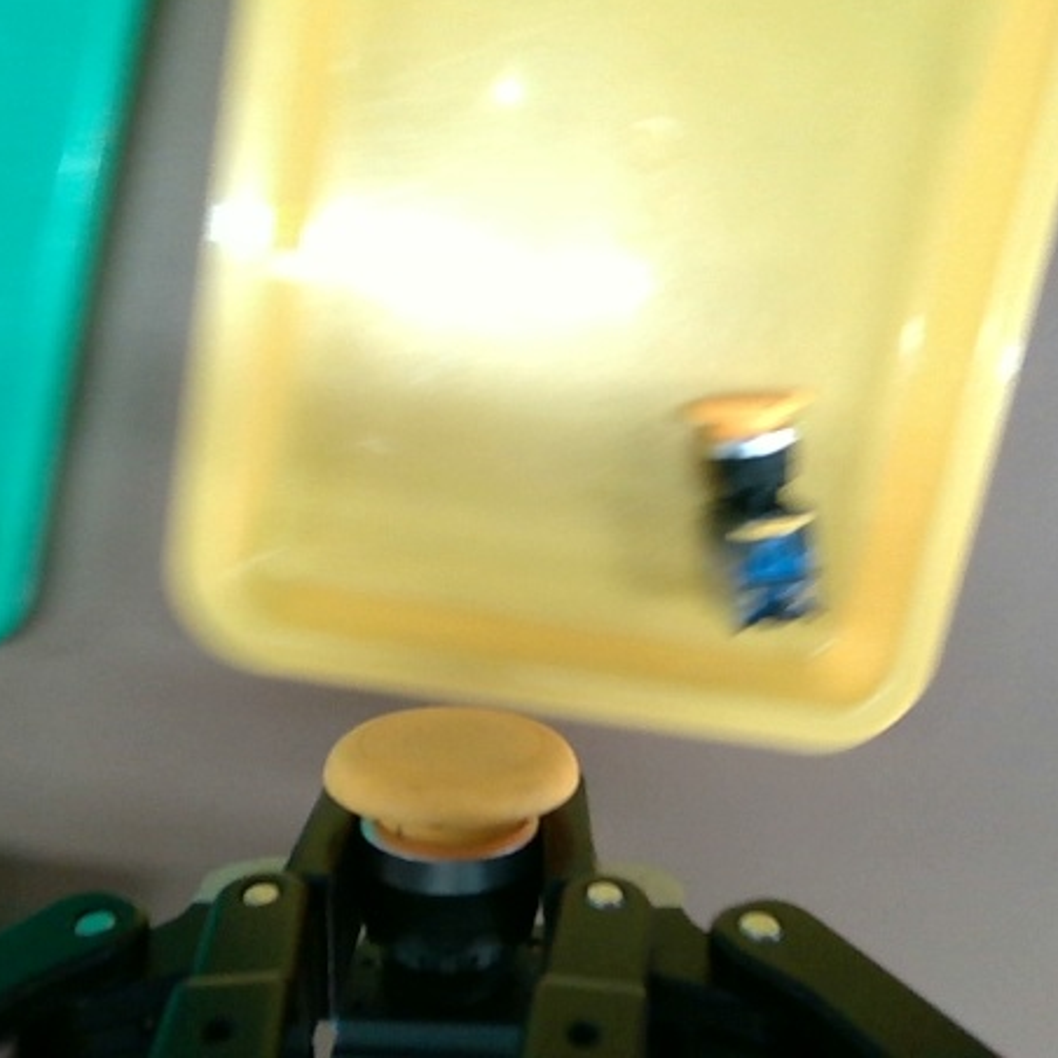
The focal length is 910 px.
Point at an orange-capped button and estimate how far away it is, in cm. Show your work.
Position in the image: (452, 780)
Opposite edges: (324, 781), (579, 781)
Apparent span = 579 - 324 = 255 px
Real span ≈ 4.0 cm
Depth = focal length · real span / apparent span = 910 · 4.0 / 255 = 14.3 cm
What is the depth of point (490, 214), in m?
0.308
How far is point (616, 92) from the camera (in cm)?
30.4
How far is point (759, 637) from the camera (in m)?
0.344
